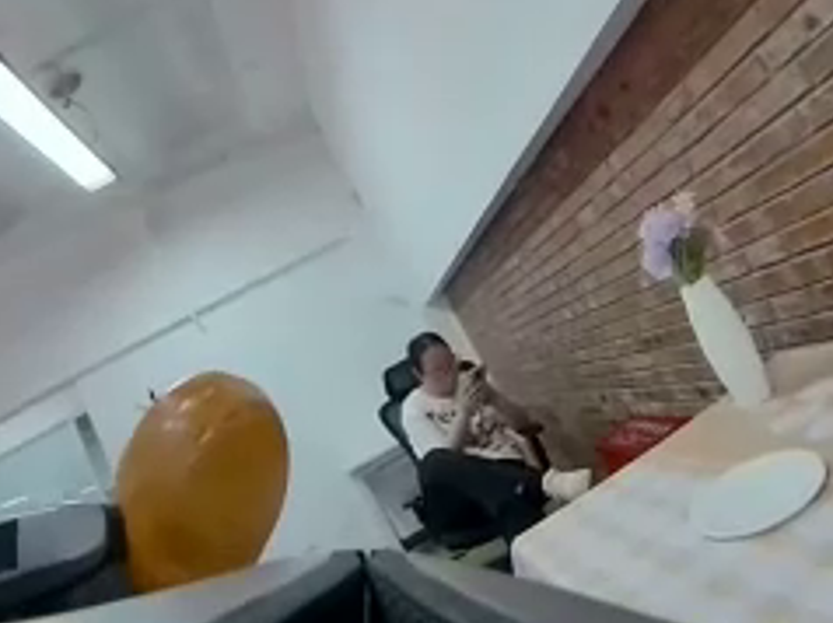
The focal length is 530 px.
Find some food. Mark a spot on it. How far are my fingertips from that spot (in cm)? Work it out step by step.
Where the fingertips would meet: pixel (333, 544), depth: about 10.7 cm
Food: pixel (204, 481), depth: about 17.4 cm
Forward = object depth - fingertip depth = 17.4 - 10.7 = 6.7 cm
Right of the fingertips: about -4.9 cm
Down from the fingertips: about 1.1 cm
Straight-line distance = sqrt(forward^2 + right^2 + down^2) = sqrt(6.7^2 + (-4.9)^2 + 1.1^2) = 8.4 cm
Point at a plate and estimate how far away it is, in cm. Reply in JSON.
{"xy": [757, 495], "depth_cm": 46.9}
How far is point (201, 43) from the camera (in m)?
2.77
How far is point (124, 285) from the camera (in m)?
3.72
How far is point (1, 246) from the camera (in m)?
3.75
